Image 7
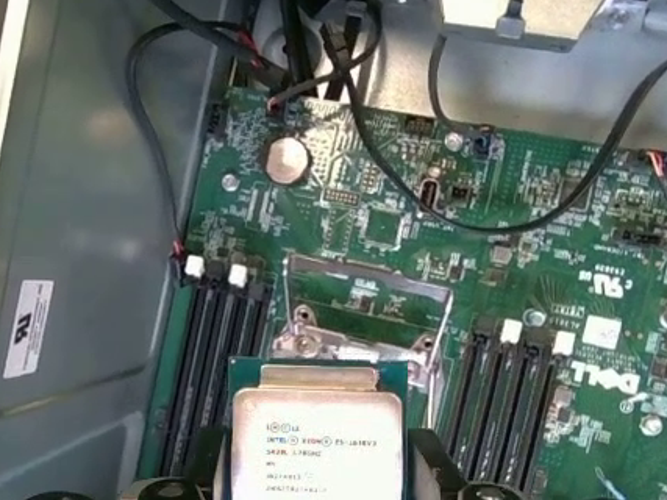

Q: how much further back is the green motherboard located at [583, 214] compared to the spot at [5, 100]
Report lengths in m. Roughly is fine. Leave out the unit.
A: 0.13
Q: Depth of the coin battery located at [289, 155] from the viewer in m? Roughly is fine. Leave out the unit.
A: 0.28
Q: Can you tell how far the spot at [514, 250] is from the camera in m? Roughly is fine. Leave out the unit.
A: 0.27
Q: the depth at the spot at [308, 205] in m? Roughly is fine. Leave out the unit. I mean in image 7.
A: 0.28
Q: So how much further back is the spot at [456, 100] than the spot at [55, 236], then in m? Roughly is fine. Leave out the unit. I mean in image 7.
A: 0.11
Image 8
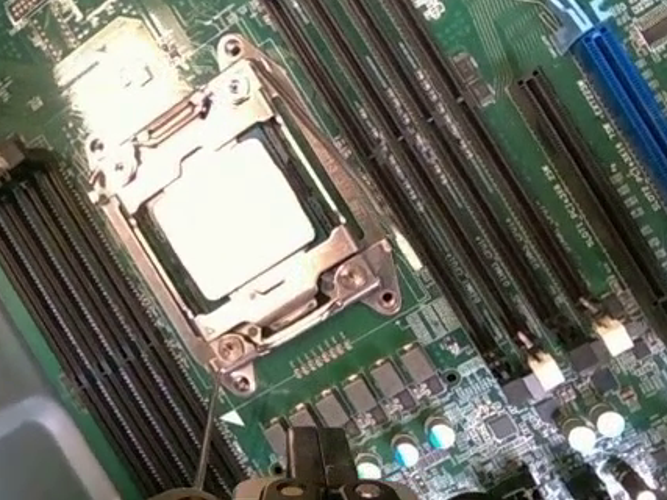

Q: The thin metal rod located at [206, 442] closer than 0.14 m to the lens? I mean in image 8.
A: No
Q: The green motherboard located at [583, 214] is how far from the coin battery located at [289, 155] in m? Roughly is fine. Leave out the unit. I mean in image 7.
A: 0.13
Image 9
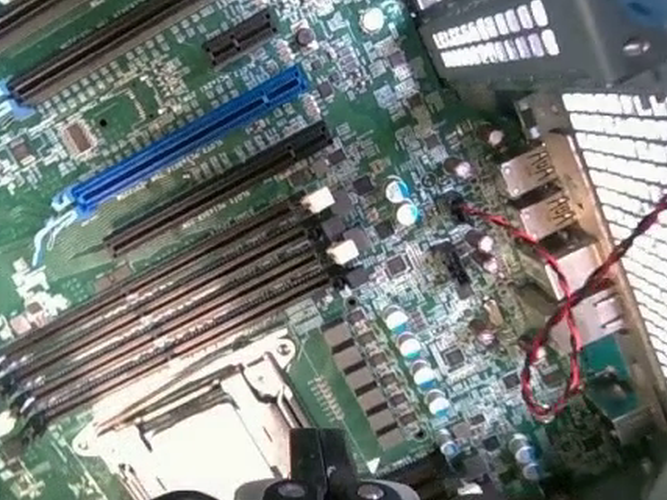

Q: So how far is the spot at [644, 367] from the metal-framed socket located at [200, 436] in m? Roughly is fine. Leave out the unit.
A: 0.17
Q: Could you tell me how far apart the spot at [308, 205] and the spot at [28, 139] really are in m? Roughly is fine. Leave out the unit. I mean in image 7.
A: 0.14
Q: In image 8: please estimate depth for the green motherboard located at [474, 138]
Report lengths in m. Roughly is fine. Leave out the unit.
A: 0.19
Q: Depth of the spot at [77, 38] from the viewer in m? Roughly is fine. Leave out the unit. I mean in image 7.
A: 0.18
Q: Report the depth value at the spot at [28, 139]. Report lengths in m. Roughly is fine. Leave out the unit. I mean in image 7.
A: 0.16
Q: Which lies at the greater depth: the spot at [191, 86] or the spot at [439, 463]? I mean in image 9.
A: spot at [439, 463]
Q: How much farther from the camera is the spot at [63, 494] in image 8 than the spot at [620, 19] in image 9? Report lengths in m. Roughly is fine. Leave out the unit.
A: 0.08
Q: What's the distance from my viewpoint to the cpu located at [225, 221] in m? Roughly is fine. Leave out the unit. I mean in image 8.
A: 0.20
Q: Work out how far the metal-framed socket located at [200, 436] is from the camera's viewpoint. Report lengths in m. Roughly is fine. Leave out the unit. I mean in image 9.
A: 0.24
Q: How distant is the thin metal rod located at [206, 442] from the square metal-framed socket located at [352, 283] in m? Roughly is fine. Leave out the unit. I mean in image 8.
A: 0.07
